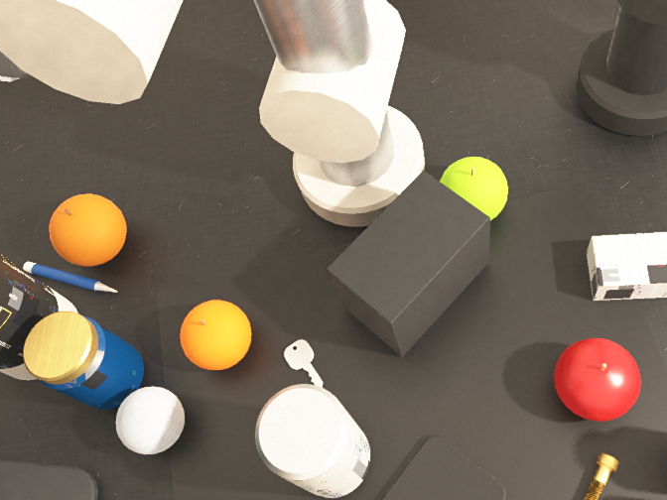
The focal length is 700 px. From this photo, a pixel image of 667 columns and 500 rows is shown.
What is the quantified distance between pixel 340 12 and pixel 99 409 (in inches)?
16.23

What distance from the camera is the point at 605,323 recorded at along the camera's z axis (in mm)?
594

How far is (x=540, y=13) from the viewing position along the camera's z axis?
751 millimetres

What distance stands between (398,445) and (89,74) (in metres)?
0.372

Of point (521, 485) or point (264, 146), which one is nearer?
point (521, 485)

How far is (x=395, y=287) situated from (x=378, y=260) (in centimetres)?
2.7

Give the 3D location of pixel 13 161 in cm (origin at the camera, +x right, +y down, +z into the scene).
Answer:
(-36.0, -10.0, 79.7)

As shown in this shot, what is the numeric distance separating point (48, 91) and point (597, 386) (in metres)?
0.685

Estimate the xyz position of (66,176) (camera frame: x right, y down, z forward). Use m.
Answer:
(-0.292, -0.081, 0.774)

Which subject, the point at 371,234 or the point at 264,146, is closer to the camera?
the point at 371,234

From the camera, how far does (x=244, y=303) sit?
0.667 metres

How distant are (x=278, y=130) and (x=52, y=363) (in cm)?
26.0

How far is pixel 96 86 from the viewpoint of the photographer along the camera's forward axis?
44.3 centimetres

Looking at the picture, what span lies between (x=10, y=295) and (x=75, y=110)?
30.3 cm

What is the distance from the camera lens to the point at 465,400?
589 mm

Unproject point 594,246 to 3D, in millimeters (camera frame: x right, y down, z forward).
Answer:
(223, -3, 589)

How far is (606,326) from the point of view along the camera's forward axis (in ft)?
1.945

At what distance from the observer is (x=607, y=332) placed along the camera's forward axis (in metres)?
0.590

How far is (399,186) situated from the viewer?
0.651m

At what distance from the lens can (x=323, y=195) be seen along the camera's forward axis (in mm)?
661
